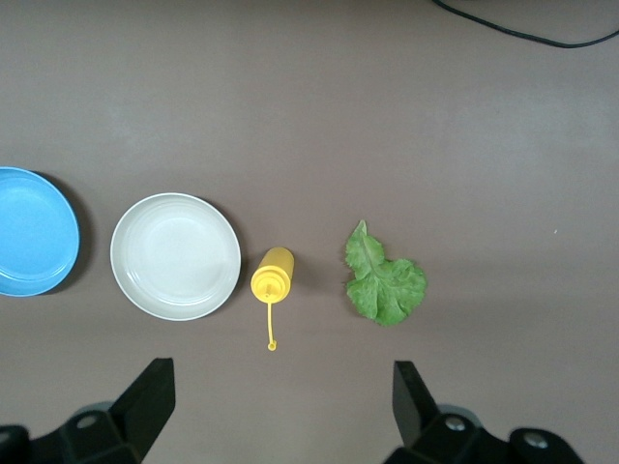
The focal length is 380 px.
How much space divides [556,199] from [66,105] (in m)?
0.76

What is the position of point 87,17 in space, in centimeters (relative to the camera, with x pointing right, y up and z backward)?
(-32.4, 31.2, -53.6)

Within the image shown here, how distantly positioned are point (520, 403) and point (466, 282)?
0.24 m

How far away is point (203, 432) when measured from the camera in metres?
0.64

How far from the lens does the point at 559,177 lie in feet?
1.86

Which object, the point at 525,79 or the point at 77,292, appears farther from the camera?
the point at 77,292

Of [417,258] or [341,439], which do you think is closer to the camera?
[417,258]

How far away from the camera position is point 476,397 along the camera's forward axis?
0.62 metres

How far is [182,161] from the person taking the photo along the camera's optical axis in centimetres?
56.7

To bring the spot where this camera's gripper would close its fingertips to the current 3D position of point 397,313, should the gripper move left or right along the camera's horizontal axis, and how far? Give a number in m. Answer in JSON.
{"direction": "right", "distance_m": 0.145}

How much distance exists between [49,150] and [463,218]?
644mm

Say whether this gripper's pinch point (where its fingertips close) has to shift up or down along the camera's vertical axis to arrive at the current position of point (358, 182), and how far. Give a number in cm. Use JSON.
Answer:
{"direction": "up", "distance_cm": 13.8}

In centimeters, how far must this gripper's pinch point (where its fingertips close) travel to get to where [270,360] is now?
48.0

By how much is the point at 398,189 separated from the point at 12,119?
0.59m

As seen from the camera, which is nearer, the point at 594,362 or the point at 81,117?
the point at 81,117

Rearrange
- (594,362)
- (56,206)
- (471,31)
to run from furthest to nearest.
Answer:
(594,362) > (56,206) > (471,31)

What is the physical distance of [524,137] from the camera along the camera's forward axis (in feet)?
1.83

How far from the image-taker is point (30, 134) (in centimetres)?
56.2

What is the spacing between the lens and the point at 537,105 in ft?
1.81

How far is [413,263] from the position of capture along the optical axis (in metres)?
0.59

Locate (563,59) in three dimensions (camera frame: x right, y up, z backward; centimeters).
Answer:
(36.8, 25.5, -54.2)

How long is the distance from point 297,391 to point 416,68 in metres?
0.54

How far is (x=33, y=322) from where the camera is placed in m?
0.61

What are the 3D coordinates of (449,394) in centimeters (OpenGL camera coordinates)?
(23.0, -27.1, -62.4)

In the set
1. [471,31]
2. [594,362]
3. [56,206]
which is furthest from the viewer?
[594,362]

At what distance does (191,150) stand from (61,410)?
0.50 m

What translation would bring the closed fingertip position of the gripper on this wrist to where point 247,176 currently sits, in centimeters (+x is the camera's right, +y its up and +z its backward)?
(-8.8, 14.7, -40.7)
